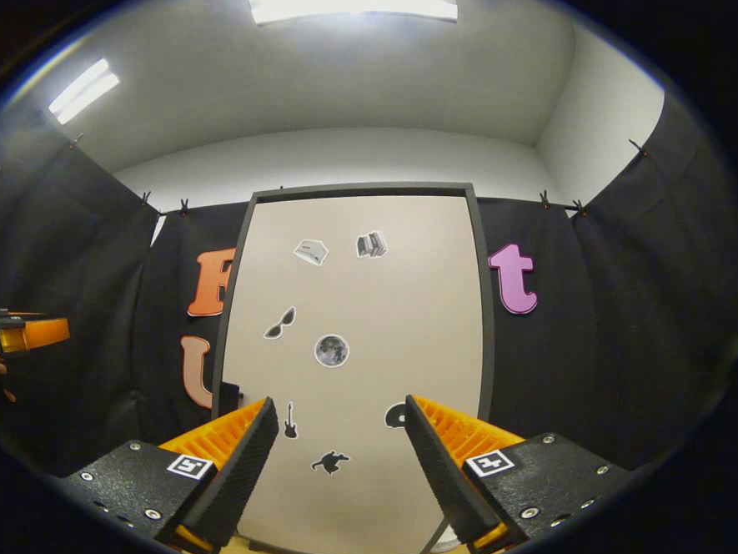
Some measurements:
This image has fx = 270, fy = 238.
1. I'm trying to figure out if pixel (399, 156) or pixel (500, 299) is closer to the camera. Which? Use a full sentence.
Checking pixel (399, 156) against pixel (500, 299), the one with less depth is pixel (500, 299).
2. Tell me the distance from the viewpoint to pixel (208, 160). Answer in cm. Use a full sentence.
As far as I can tell, pixel (208, 160) is 173.6cm from the camera.
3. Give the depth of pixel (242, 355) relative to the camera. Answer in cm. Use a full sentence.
The image puts pixel (242, 355) at a depth of 33.4cm.
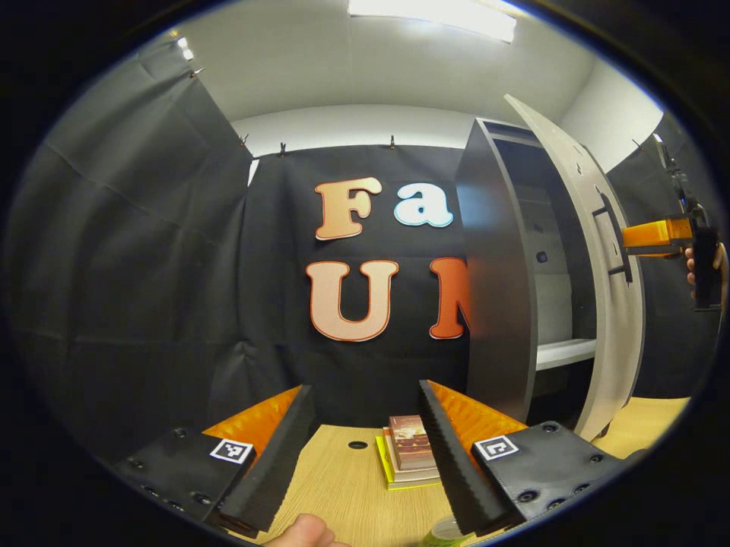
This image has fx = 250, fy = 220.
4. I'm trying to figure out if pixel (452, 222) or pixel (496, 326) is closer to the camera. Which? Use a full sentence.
Checking pixel (452, 222) against pixel (496, 326), the one with less depth is pixel (496, 326).
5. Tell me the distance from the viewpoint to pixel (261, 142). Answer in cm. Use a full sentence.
As far as I can tell, pixel (261, 142) is 186.2cm from the camera.
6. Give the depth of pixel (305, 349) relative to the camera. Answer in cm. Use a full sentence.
The image puts pixel (305, 349) at a depth of 80.9cm.
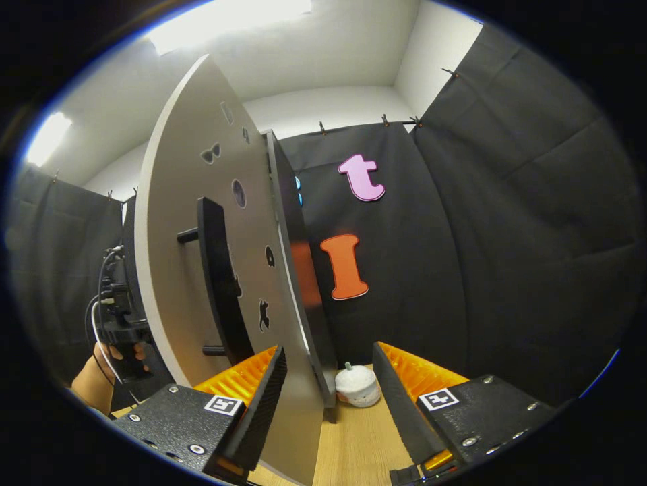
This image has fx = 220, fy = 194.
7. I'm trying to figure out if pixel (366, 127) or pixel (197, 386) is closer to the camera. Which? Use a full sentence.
Checking pixel (366, 127) against pixel (197, 386), the one with less depth is pixel (197, 386).
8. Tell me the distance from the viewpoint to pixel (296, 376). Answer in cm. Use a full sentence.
As far as I can tell, pixel (296, 376) is 32.0cm from the camera.
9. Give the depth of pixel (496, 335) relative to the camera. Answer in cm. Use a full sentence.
The image puts pixel (496, 335) at a depth of 64.0cm.
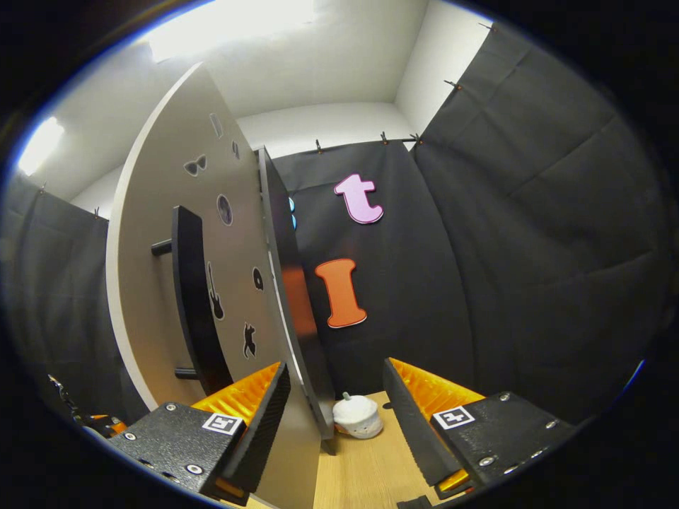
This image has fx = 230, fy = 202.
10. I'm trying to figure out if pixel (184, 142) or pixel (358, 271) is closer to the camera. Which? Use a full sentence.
Checking pixel (184, 142) against pixel (358, 271), the one with less depth is pixel (184, 142).
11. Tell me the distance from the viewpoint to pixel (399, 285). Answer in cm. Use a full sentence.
As far as I can tell, pixel (399, 285) is 97.1cm from the camera.
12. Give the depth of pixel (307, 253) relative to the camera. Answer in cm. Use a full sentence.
The image puts pixel (307, 253) at a depth of 100.0cm.
